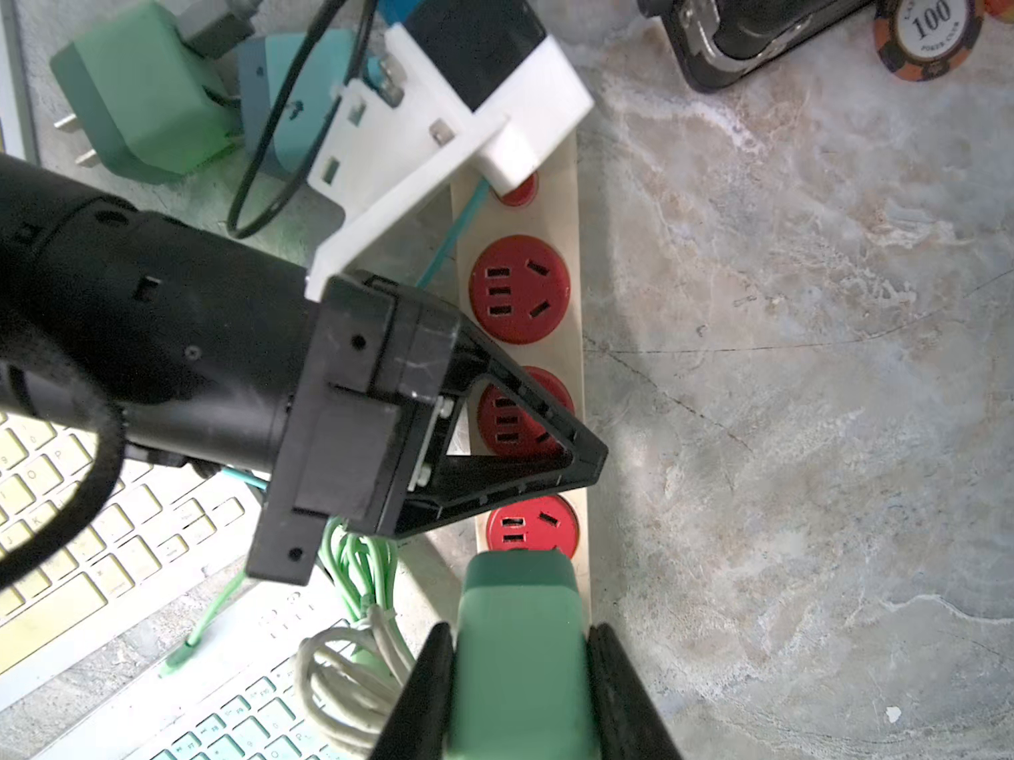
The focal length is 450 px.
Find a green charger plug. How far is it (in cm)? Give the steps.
Location: (156, 115)
Opposite edges: (85, 132), (210, 62)
Apparent span = sqrt((210 - 85)^2 + (132 - 62)^2) = 143 px
Actual span ≈ 4.9 cm
Depth = focal length * actual span / apparent span = 450 * 4.9 / 143 = 15.4 cm
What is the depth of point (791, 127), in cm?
18.5
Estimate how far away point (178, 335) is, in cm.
10.1
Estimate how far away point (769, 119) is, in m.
0.184
